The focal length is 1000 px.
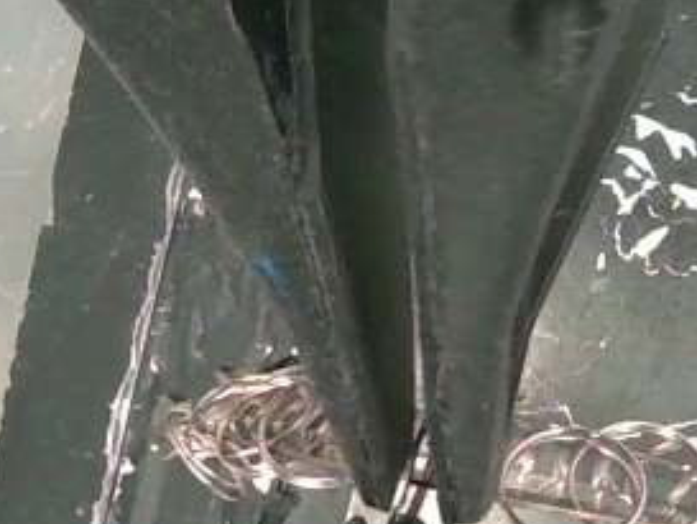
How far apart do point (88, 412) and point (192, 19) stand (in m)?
0.323

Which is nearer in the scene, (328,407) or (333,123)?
(333,123)

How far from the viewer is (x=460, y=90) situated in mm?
90

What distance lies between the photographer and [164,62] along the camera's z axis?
9.5 centimetres

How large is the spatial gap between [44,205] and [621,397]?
9.28 inches

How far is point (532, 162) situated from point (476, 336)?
25 mm

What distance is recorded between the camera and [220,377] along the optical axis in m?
0.365

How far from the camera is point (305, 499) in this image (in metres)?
0.362

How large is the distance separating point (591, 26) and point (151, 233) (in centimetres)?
32.3

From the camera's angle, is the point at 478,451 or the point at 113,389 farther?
the point at 113,389

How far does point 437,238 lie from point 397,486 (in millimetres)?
50

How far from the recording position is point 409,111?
0.094 m

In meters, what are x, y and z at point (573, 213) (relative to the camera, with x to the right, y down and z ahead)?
(0.023, -0.005, 0.102)

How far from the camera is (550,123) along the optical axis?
0.090 metres

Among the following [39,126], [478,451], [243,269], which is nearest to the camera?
[478,451]

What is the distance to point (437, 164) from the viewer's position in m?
0.097

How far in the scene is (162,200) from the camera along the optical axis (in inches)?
15.41

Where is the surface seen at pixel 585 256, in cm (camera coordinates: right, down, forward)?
(8.0, -0.1, 33.6)

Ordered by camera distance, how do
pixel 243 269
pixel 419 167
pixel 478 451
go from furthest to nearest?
1. pixel 243 269
2. pixel 478 451
3. pixel 419 167

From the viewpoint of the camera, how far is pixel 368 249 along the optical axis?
0.120m

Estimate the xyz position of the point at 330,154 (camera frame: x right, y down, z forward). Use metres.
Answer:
(-0.002, -0.011, 0.105)

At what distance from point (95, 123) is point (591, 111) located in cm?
34.0

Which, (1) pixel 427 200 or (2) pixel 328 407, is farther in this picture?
(2) pixel 328 407
